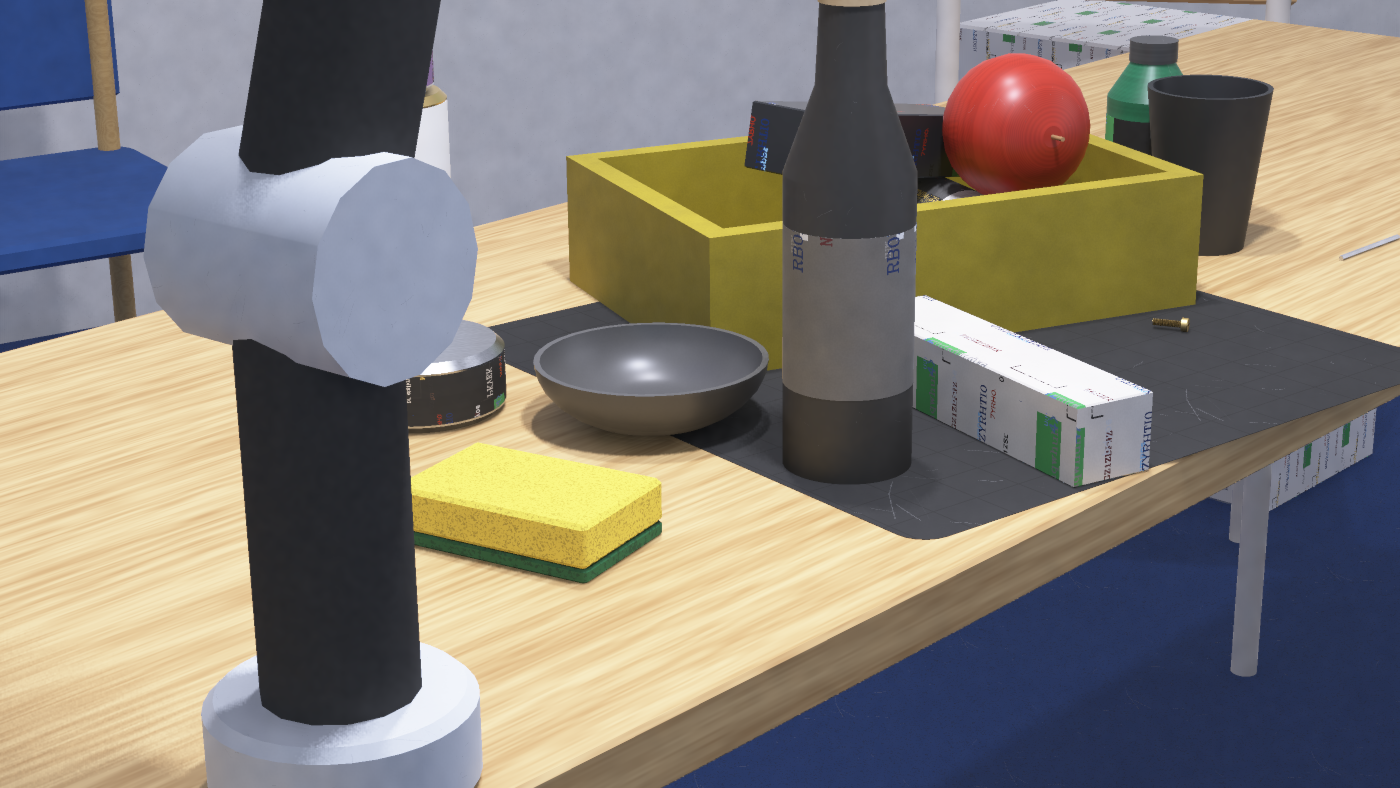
The camera's distance to the box at pixel (1028, 398) comes out to 1063 mm.
The camera's distance to the cup at pixel (1213, 146) comes out to 1375 mm.
The camera's distance to the surface at (1394, 205) comes out to 1514 mm.
The camera's distance to the sponge at pixel (534, 511) comes out to 958 mm.
The camera's distance to the surface at (574, 465) comes out to 1008 mm.
